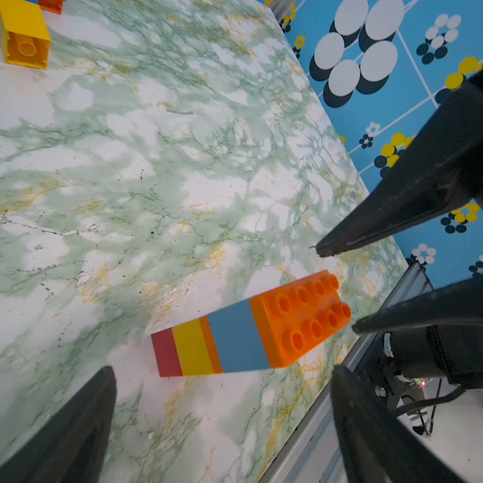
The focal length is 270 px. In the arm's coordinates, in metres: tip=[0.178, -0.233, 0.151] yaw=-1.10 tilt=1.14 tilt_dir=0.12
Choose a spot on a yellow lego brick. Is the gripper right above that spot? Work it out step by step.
Yellow lego brick: pixel (187, 333)
Where the gripper would land: (102, 392)
Gap right in the picture ≈ 0.032 m
Gap up in the picture ≈ 0.031 m
Picture right, in the arm's axes = (cos(yaw), sin(yaw)) = (cos(-1.10), sin(-1.10)) = (0.454, -0.891)
Picture up, in the arm's axes = (-sin(yaw), cos(yaw)) = (0.891, 0.454)
Move = gap right × picture right + gap up × picture up = 0.032 × (0.454, -0.891) + 0.031 × (0.891, 0.454) = (0.042, -0.014) m
Target = tip + move = (0.178, -0.233) + (0.042, -0.014) = (0.220, -0.247) m
Distance to move = √(0.042² + (-0.014)²) = 0.044 m
Lined up (within 0.02 m)? 0.044 ≥ 0.02, so no
